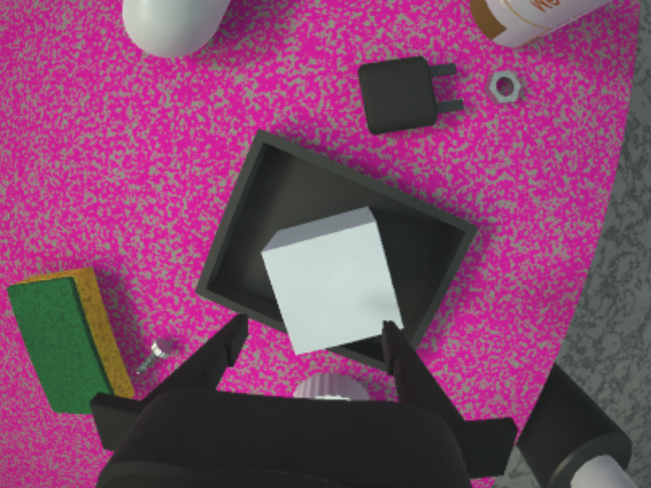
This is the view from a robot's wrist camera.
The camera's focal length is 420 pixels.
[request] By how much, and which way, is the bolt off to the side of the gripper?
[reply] 11.2 cm to the left
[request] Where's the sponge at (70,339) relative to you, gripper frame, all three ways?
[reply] 17.4 cm to the left, then 5.9 cm down, then 7.5 cm forward
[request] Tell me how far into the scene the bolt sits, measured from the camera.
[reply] around 24.9 cm
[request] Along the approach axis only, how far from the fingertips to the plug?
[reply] around 9.2 cm
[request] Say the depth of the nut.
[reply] around 23.8 cm
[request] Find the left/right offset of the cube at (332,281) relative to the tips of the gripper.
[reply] 0.5 cm to the right
